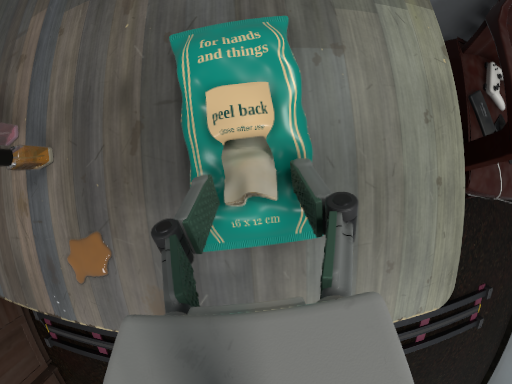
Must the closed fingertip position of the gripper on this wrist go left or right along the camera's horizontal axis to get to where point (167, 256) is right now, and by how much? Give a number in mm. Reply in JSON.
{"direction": "left", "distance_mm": 37}

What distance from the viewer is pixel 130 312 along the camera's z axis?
225 mm

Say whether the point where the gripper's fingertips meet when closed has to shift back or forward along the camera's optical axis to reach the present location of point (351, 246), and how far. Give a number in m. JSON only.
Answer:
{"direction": "back", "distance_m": 0.061}

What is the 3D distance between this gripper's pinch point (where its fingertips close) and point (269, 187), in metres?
0.011

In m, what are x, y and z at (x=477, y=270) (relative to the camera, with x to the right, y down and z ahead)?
(1.249, 0.442, 0.948)

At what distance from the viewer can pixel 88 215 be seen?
0.216 m

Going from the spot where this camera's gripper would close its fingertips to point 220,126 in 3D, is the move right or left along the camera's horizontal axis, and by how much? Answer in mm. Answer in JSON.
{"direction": "left", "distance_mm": 22}

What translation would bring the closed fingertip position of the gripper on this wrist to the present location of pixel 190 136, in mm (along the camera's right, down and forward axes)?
(-45, -38, 11)

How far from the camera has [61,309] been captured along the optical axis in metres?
0.229

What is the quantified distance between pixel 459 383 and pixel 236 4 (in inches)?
96.95

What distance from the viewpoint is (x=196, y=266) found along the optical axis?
0.217 meters

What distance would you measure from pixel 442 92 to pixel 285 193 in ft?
0.690

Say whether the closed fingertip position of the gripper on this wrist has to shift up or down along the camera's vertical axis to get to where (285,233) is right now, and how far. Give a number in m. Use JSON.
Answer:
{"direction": "down", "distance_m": 0.034}

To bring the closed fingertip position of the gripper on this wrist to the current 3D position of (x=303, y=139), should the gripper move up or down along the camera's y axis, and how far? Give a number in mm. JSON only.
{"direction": "up", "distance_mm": 35}

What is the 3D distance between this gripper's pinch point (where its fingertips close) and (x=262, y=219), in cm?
3.0

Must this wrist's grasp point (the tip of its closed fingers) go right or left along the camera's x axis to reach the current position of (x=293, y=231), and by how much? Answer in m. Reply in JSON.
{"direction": "right", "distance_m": 0.031}

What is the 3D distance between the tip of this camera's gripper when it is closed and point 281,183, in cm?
2.6

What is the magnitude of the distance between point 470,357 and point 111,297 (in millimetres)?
2156

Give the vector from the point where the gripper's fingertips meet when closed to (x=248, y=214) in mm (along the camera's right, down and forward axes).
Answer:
(-4, 17, 19)

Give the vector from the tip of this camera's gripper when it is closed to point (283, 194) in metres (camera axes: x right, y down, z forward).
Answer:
(0.021, 0.003, 0.014)
